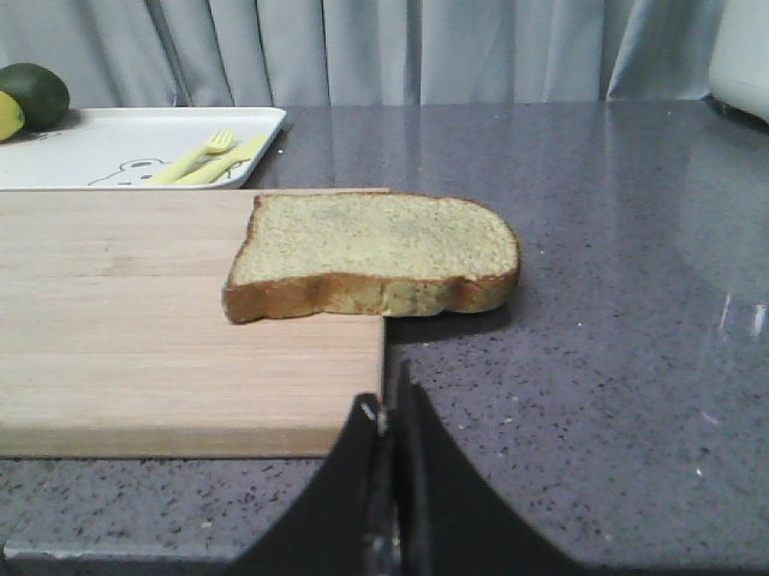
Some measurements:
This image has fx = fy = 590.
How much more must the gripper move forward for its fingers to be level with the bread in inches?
around 6.7 inches
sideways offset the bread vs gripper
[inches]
left 0.3 inches
